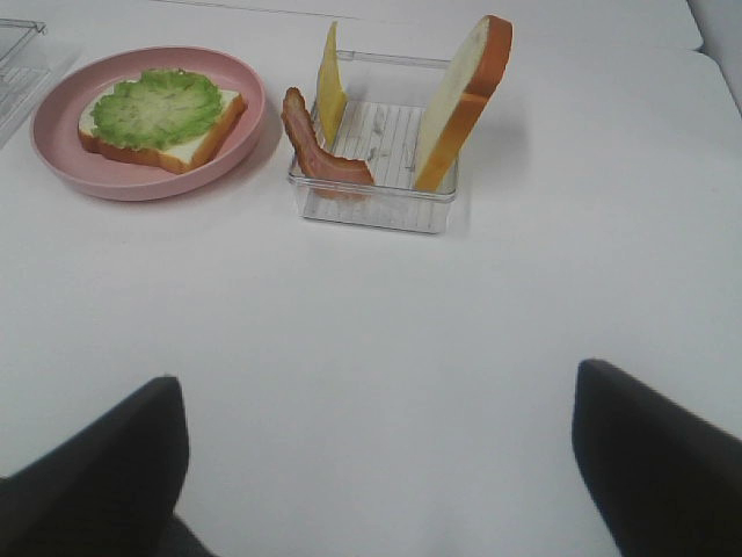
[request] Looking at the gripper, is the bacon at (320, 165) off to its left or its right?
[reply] left
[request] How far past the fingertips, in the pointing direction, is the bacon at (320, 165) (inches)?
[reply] 14.2
